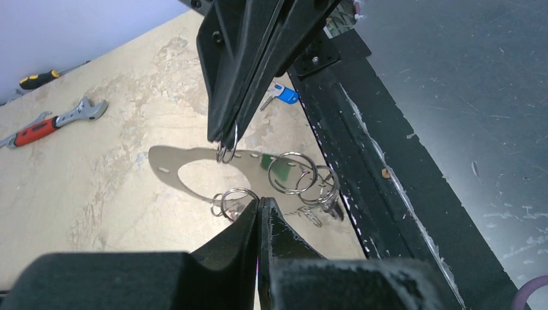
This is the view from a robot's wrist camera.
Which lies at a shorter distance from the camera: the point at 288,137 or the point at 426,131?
The point at 426,131.
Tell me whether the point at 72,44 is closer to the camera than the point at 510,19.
No.
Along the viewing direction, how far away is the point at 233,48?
~13.4cm.
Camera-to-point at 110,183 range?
~46.1cm.
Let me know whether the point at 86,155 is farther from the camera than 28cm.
Yes.
